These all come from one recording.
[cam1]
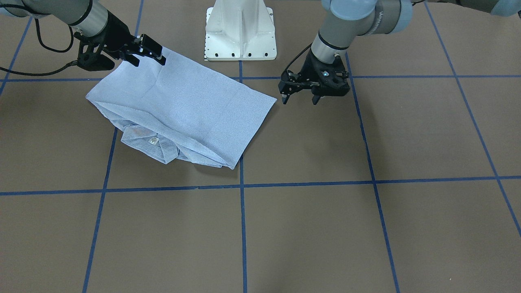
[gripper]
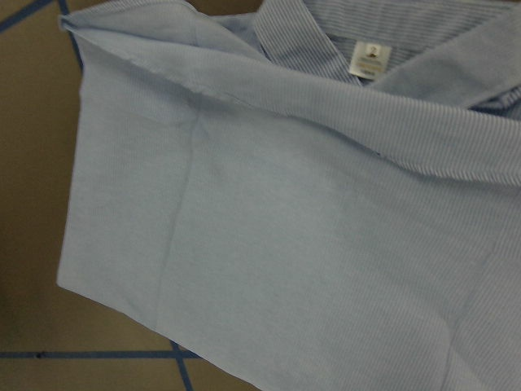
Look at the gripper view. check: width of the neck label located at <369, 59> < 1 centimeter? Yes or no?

No

